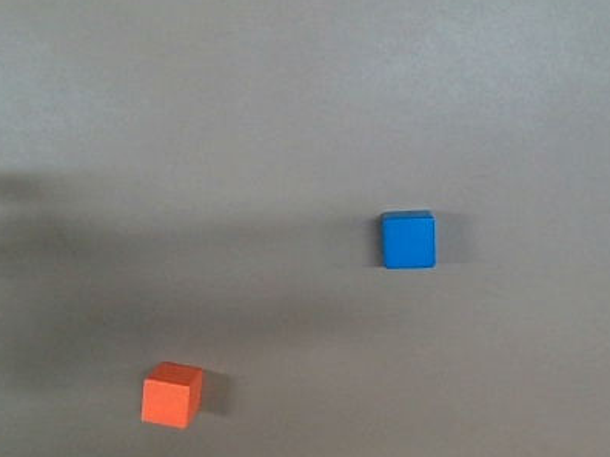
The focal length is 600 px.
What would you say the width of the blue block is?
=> 0.049 meters
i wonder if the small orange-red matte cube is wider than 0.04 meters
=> yes
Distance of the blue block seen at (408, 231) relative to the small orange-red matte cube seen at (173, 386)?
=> 0.294 meters
